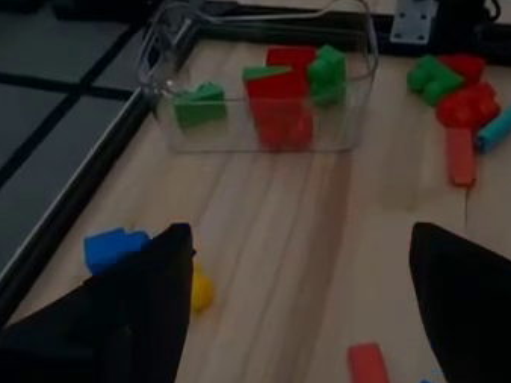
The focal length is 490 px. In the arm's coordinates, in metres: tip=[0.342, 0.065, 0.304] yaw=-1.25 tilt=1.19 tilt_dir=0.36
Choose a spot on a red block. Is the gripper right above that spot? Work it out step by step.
Red block: at (368, 365)
Going straight down, the gripper lands: below the picture
Error right in the picture ~ 0.045 m
Error up in the picture ~ 0.107 m
Picture right, in the arm's axes = (cos(yaw), sin(yaw)) = (cos(-1.25), sin(-1.25)) = (0.315, -0.949)
Picture up, in the arm's axes = (-sin(yaw), cos(yaw)) = (0.949, 0.315)
Move = error right * picture right + error up * picture up = 0.045 * (0.315, -0.949) + 0.107 * (0.949, 0.315) = (0.116, -0.009) m
New position = tip + move = (0.342, 0.065) + (0.116, -0.009) = (0.458, 0.056) m
Length of the move = sqrt(0.116**2 + (-0.009)**2) = 0.116 m
Lined up (within 0.02 m)? 0.116 >= 0.02, so no
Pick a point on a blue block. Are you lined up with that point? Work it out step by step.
Blue block: at (108, 245)
Going straight down, the gripper lands: below the picture
Error right in the picture ~ -0.179 m
Error up in the picture ~ 0.217 m
Picture right, in the arm's axes = (cos(yaw), sin(yaw)) = (cos(-1.25), sin(-1.25)) = (0.315, -0.949)
Picture up, in the arm's axes = (-sin(yaw), cos(yaw)) = (0.949, 0.315)
Move = error right * picture right + error up * picture up = -0.179 * (0.315, -0.949) + 0.217 * (0.949, 0.315) = (0.150, 0.238) m
New position = tip + move = (0.342, 0.065) + (0.150, 0.238) = (0.492, 0.303) m
Length of the move = sqrt(0.150**2 + 0.238**2) = 0.281 m
Lined up (within 0.02 m)? 0.281 >= 0.02, so no
